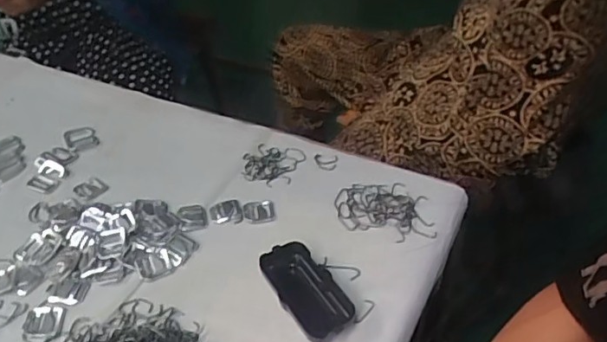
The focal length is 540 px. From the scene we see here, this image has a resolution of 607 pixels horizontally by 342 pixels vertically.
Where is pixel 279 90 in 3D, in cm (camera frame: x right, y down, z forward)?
(-5.1, -16.9, 114.3)

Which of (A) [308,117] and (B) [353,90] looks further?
(A) [308,117]

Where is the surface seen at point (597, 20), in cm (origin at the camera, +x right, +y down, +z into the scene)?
(33.0, -16.9, 61.0)

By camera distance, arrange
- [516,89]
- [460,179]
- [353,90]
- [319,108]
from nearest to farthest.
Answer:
[516,89] → [460,179] → [353,90] → [319,108]

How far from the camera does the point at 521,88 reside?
67.0cm

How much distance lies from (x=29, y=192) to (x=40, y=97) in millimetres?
235

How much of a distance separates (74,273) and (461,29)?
57.0cm

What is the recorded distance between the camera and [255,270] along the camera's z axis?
22.72 inches

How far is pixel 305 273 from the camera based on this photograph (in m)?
0.552

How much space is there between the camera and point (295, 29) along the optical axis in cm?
109.5

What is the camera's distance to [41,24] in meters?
1.080

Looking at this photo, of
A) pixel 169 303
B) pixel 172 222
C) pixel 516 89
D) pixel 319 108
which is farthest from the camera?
pixel 319 108

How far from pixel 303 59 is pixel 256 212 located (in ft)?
1.721

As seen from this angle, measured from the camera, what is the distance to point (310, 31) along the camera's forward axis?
1085mm

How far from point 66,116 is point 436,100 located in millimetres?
532

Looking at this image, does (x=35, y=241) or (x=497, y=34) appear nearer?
(x=35, y=241)

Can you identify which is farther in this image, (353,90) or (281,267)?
(353,90)

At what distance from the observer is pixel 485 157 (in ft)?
2.344

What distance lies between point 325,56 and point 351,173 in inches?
17.76

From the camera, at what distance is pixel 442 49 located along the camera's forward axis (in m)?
0.805

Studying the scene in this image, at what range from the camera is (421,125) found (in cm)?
75.6

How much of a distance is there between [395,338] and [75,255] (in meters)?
0.346

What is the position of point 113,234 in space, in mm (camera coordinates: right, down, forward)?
(-206, 69, 593)
